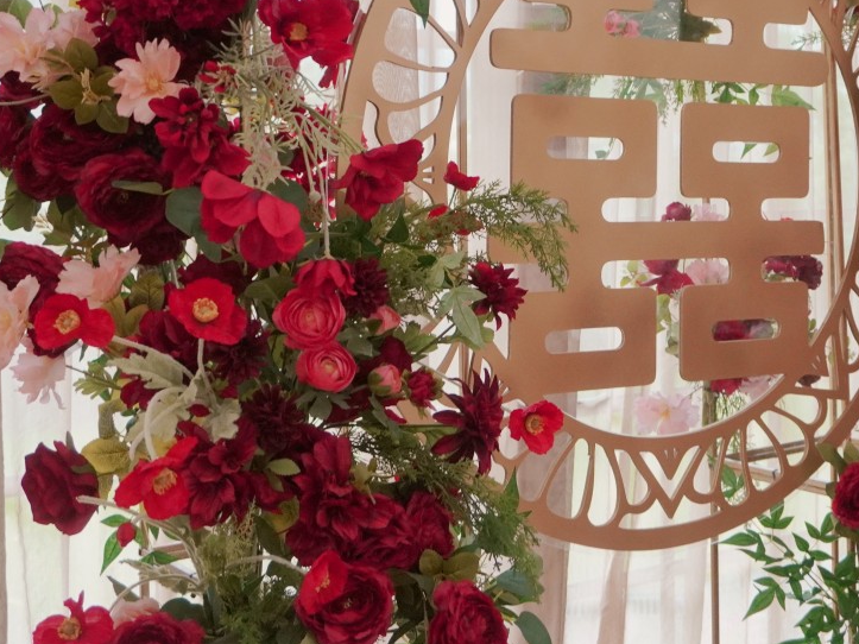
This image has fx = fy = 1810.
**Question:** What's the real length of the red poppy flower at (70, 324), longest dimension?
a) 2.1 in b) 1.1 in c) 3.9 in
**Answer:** a) 2.1 in

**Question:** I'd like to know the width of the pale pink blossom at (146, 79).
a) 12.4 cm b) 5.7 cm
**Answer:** b) 5.7 cm

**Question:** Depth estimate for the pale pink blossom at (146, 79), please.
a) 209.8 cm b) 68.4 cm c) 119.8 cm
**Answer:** c) 119.8 cm

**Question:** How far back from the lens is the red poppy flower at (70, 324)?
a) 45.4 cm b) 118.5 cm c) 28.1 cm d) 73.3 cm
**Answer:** b) 118.5 cm

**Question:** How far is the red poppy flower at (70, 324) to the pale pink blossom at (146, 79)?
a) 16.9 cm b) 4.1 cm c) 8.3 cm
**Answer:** a) 16.9 cm

